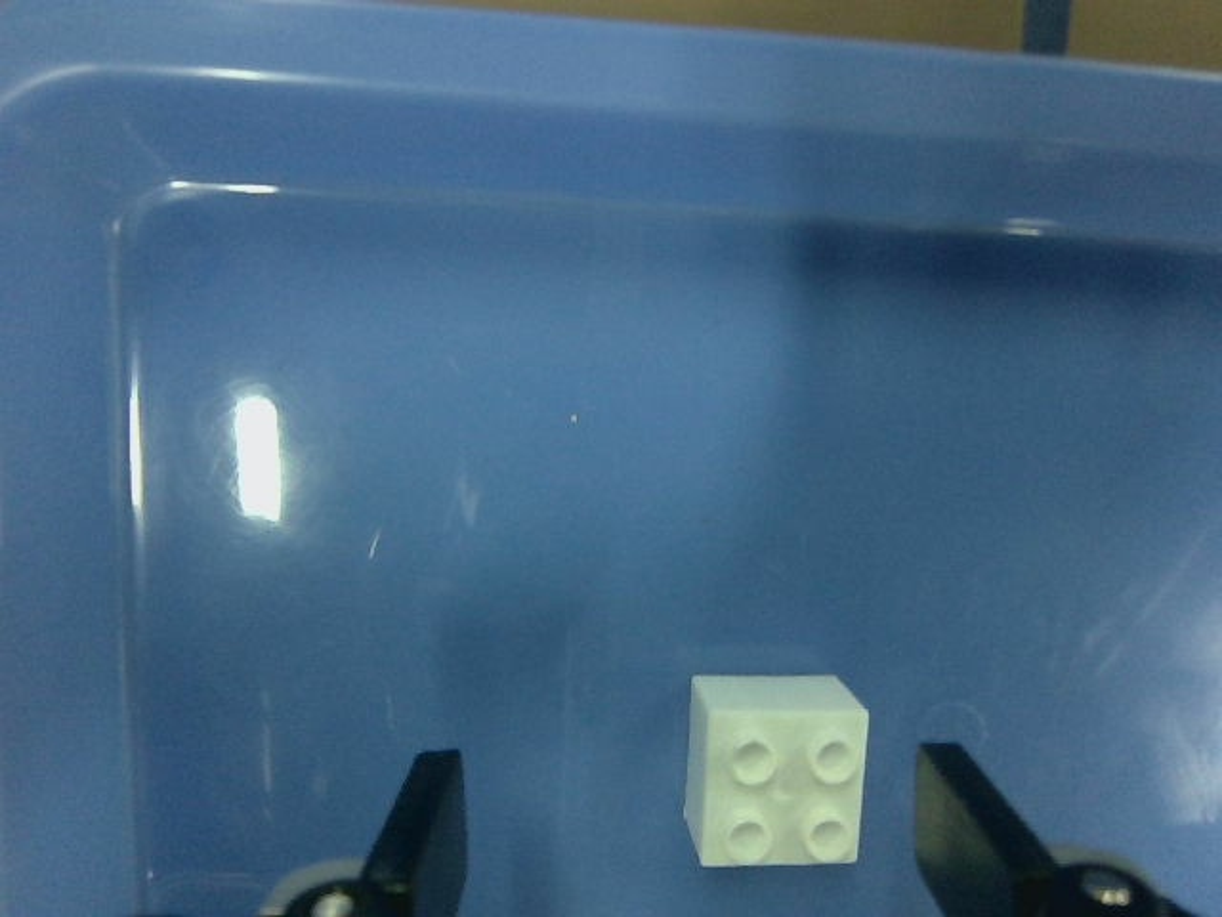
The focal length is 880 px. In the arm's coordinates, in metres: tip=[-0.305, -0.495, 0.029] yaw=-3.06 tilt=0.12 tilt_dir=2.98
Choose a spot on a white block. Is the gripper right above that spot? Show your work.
White block: at (778, 740)
Where the gripper would land: (655, 707)
Error right in the image ≈ 0.021 m
Error up in the image ≈ 0.000 m
Image right, in the arm's axes = (cos(yaw), sin(yaw)) = (cos(-3.06), sin(-3.06)) = (-0.997, -0.082)
Image up, in the arm's axes = (-sin(yaw), cos(yaw)) = (0.082, -0.997)
Move = error right × image right + error up × image up = 0.021 × (-0.997, -0.082) + 0.000 × (0.082, -0.997) = (-0.021, -0.002) m
Target = tip + move = (-0.305, -0.495) + (-0.021, -0.002) = (-0.326, -0.497) m
Distance to move = √((-0.021)² + (-0.002)²) = 0.021 m
Lined up (within 0.02 m)? 0.021 ≥ 0.02, so no
